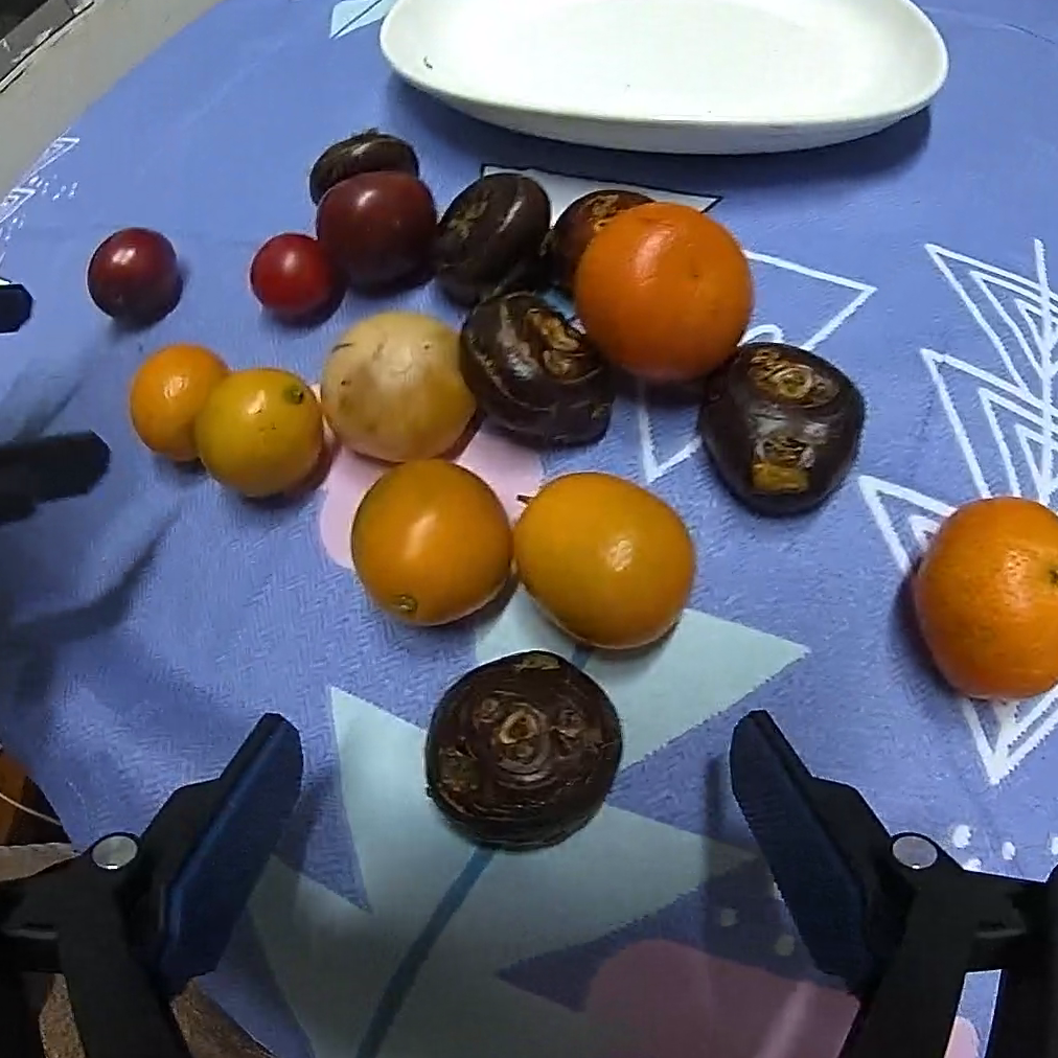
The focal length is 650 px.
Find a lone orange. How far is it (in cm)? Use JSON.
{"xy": [1004, 595], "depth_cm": 10.3}
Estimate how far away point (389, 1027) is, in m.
0.12
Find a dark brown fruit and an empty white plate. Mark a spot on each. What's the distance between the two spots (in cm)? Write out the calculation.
Dark brown fruit: pixel (523, 745), depth ≈ 12.0 cm
Empty white plate: pixel (661, 43), depth ≈ 22.4 cm
Difference across the image ≈ 27.9 cm
Depth difference = 22.4 − 12.0 = 10.4 cm
Distance = √(difference across the image² + depth difference²) = √(27.9² + 10.4²) = 29.8 cm
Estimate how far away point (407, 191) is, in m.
0.17
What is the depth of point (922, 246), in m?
0.17
